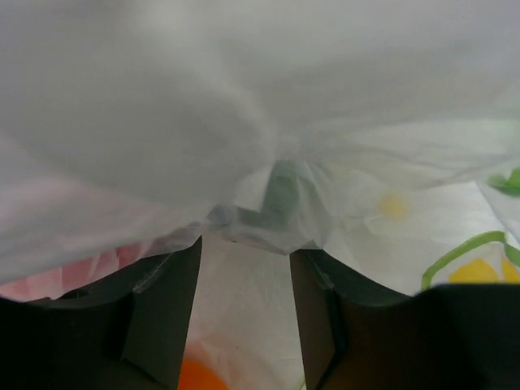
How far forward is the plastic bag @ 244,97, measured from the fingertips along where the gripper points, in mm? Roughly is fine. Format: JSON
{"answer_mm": 80}
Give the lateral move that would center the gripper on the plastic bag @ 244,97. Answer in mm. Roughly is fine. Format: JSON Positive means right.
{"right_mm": -2}
